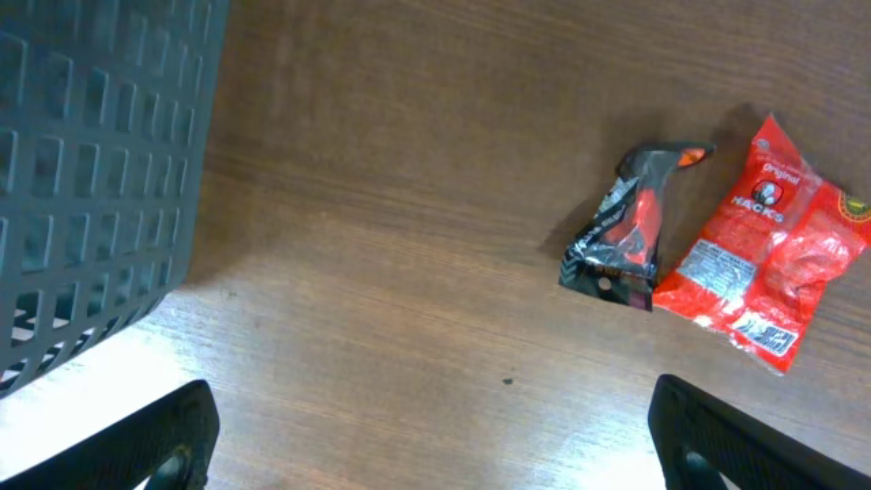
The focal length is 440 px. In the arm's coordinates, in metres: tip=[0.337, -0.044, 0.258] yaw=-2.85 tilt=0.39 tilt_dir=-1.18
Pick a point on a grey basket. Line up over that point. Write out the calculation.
Grey basket: pixel (110, 60)
Going straight down, the gripper lands at: (449, 266)
Gap right in the picture ≈ -0.173 m
Gap up in the picture ≈ 0.120 m
Picture right, in the arm's axes = (cos(yaw), sin(yaw)) = (cos(-2.85), sin(-2.85)) = (-0.958, -0.287)
Picture up, in the arm's axes = (-sin(yaw), cos(yaw)) = (0.287, -0.958)
Move = gap right · picture right + gap up · picture up = -0.173 · (-0.958, -0.287) + 0.120 · (0.287, -0.958) = (0.200, -0.065) m
Target = tip + move = (0.337, -0.044) + (0.200, -0.065) = (0.537, -0.109) m
Length of the move = √(0.200² + (-0.065)²) = 0.210 m
Lined up to begin with (within 0.02 m)? 0.210 ≥ 0.02, so no
